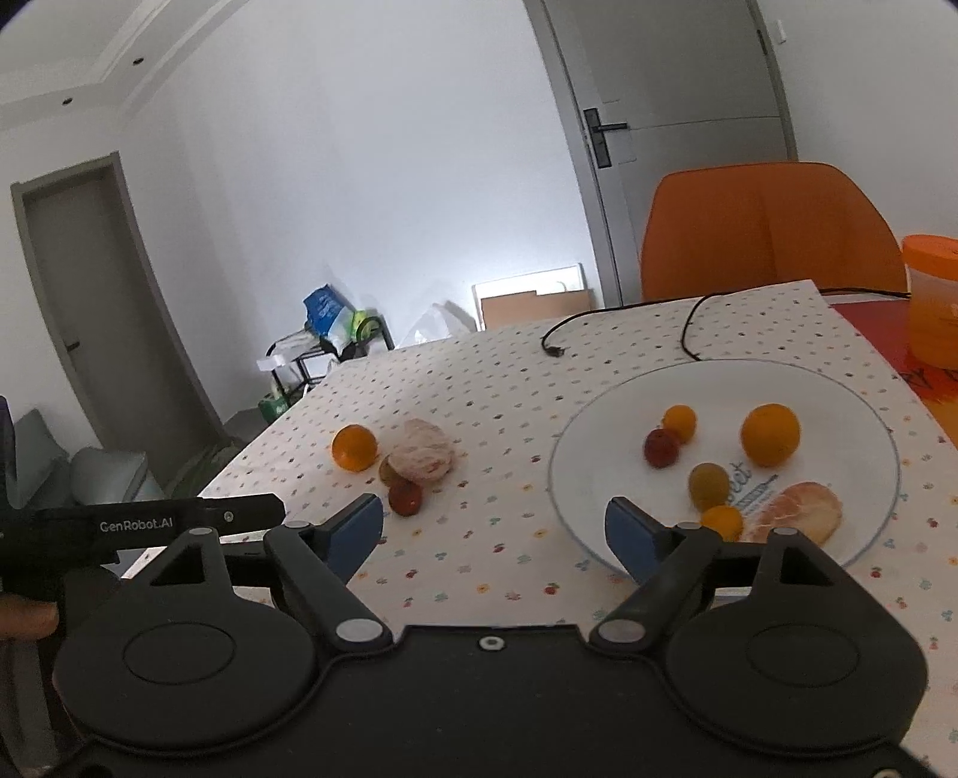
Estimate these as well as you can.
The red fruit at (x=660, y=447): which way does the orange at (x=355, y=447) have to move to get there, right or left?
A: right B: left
A

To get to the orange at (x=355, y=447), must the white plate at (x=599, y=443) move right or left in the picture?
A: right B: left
B

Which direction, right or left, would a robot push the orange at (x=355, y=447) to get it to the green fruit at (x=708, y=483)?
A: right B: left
A

